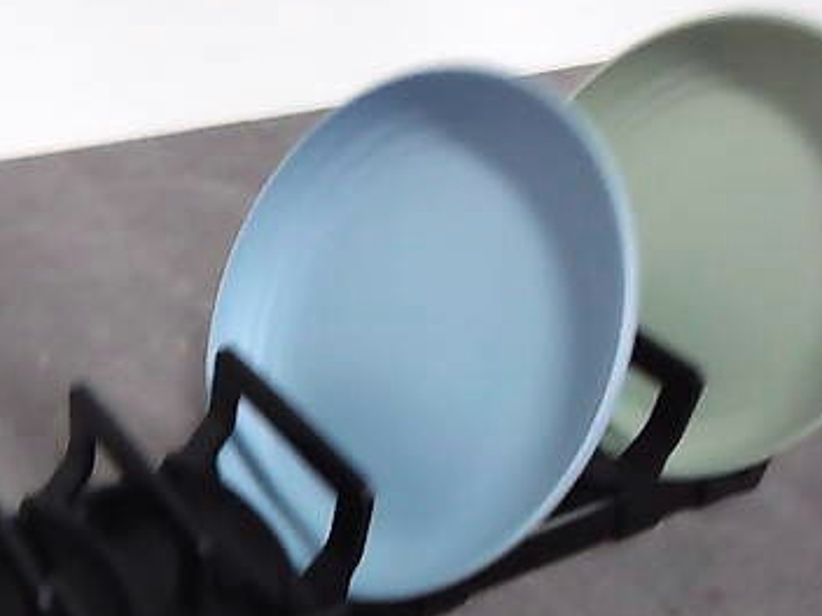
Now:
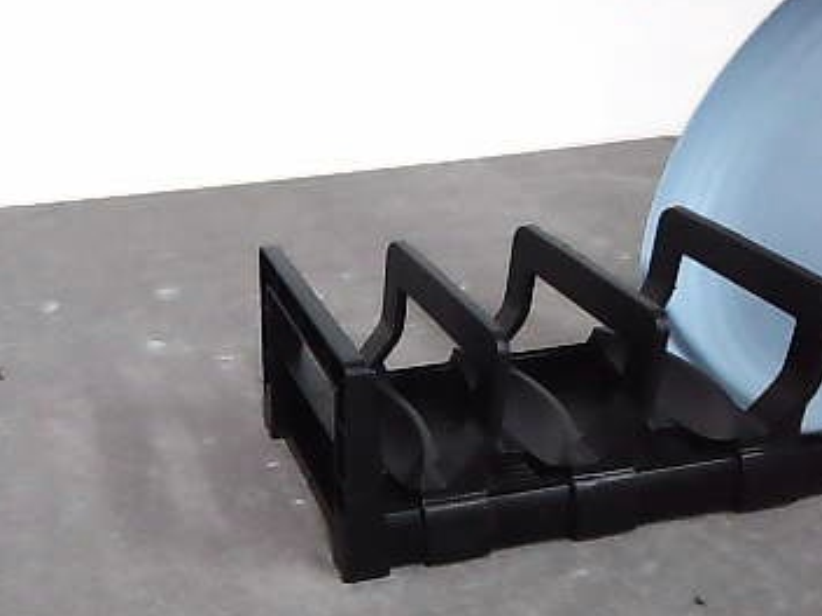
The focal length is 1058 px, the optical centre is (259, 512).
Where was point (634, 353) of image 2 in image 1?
[186, 558]
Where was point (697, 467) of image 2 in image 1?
out of view
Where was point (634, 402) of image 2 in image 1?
[192, 598]
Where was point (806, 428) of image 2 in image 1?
[352, 597]
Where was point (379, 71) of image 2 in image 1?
out of view
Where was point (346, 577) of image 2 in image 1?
out of view
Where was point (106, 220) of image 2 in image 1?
out of view
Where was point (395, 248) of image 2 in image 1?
out of view
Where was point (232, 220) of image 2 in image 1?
out of view
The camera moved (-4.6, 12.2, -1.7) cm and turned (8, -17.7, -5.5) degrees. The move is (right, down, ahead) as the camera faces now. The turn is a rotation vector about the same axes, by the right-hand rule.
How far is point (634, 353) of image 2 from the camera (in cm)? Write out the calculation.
In image 1: (186, 558)
Lens distortion: small
With the camera's turn undone = (186, 558) rotated by (-8, 17.7, 5.5) degrees = (508, 721)
Shift in y = 721 - 353 = 368 px
Pixels from centre = 721 - 512 = 209 px
Depth = (focal length * move down - pixels from centre * move ahead) / shift = (1058 * 12.2 - 209 * (-1.7)) / 368 = (12907.6 - (-355.3)) / 368 = 13262.9 / 368 = 36.0 cm
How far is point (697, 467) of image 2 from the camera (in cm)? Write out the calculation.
In image 1: out of view, so can't triangulate
Depth: about 37.5 cm
